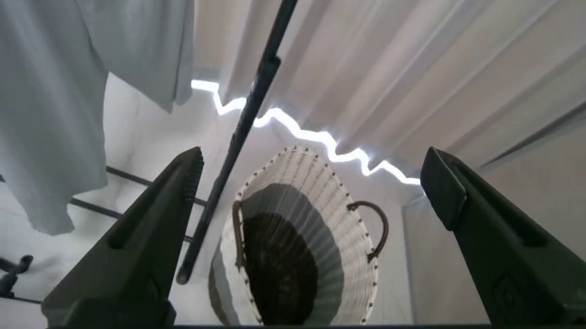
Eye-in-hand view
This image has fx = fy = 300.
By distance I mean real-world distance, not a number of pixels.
Input: How far from the spot at x=448, y=291 is the spot at x=431, y=125?
Output: 2.2 ft
Input: How far from the spot at x=385, y=291 is the spot at x=98, y=59?
Output: 4.0 ft
Input: How far from the spot at x=304, y=74 is the spot at x=359, y=96?
Output: 0.8 ft
Input: Is the spot at x=340, y=167 further away from the camera than the spot at x=385, y=291?
Output: yes
Input: Please report the distance between the lens and the spot at x=98, y=59.
Output: 1.9 ft
